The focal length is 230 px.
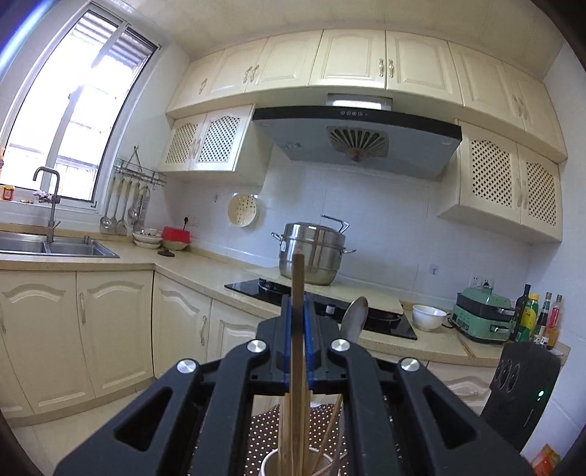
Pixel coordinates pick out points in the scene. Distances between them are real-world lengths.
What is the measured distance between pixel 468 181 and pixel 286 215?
0.996m

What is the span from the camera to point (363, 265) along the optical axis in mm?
1158

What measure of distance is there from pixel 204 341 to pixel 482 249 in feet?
4.802

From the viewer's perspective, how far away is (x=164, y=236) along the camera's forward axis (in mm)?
1387

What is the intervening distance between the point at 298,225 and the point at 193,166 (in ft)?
2.662

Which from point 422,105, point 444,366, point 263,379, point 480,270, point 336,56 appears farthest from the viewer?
point 480,270

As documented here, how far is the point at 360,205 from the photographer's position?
118.1cm

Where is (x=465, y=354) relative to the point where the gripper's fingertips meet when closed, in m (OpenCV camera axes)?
(0.544, 0.315, 0.367)

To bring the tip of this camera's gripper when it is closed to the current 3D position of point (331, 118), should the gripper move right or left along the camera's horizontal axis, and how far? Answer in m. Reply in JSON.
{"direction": "right", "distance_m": 0.142}

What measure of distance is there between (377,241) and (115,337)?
1.402 metres

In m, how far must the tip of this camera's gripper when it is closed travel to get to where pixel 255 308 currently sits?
0.646

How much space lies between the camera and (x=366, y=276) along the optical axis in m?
1.148

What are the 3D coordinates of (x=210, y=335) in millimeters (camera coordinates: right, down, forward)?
(-338, 363, 806)

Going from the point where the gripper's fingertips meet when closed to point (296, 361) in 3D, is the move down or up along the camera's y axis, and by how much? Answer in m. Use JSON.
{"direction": "down", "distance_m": 0.026}

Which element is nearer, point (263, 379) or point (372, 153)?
point (263, 379)

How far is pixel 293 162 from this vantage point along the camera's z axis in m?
1.333

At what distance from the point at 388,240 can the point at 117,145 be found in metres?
1.736

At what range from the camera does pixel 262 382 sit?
0.214ft

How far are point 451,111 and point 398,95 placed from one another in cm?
25.9

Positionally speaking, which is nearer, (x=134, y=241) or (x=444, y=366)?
(x=444, y=366)

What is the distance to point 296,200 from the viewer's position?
1313mm

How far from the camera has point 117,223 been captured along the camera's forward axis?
1110mm

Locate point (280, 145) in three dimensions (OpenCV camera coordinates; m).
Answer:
(-0.076, -0.546, 1.162)

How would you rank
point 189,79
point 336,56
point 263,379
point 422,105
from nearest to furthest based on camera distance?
point 263,379 → point 422,105 → point 336,56 → point 189,79

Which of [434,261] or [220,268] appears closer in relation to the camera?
[434,261]

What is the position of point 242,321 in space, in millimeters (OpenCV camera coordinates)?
(-185, 275, 757)

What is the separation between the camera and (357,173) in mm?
1194
